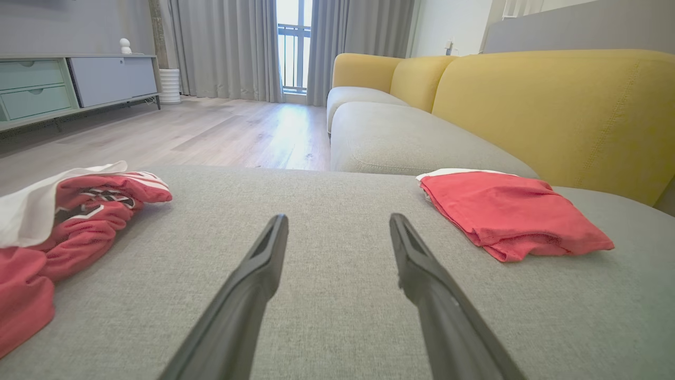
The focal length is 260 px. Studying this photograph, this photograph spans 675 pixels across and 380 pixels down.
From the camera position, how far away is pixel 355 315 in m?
0.20

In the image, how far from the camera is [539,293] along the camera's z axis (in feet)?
0.75

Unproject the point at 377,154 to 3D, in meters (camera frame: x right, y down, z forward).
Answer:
(0.105, -0.124, 0.682)

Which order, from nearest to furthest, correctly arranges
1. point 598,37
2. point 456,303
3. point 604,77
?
1. point 456,303
2. point 604,77
3. point 598,37

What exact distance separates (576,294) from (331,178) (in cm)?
33.1

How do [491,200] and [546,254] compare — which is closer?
[546,254]

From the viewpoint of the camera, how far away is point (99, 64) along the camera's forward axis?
1760 mm

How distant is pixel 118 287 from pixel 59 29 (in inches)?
109.48

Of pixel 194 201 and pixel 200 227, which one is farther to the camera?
pixel 194 201

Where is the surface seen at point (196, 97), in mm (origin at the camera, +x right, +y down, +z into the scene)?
(-1902, -1405, 3437)

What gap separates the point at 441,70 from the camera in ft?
5.16

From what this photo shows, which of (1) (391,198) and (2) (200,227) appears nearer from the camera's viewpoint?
(2) (200,227)

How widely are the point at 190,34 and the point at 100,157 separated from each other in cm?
263.3

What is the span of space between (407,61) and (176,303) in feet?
8.32

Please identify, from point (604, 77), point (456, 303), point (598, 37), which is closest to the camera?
point (456, 303)

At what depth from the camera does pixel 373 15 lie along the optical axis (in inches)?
124.03

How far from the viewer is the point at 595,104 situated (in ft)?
2.01

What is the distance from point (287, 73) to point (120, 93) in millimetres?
2101

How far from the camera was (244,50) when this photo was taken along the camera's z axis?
328.8cm

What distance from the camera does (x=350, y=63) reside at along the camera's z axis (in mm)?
2611

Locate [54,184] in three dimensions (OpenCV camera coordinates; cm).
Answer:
(-24.0, -1.4, 20.7)

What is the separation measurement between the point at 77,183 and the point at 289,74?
3.82m

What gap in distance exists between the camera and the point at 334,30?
321.6 centimetres
